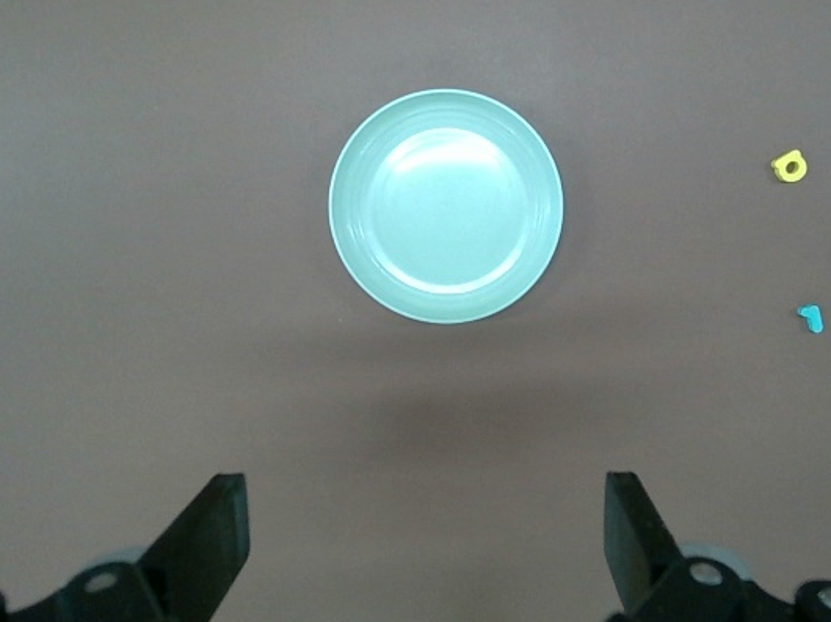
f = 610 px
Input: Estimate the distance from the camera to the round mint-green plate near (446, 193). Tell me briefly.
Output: Estimated at 52.9 cm.
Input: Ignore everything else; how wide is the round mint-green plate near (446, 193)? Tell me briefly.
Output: Just about 19.5 cm.
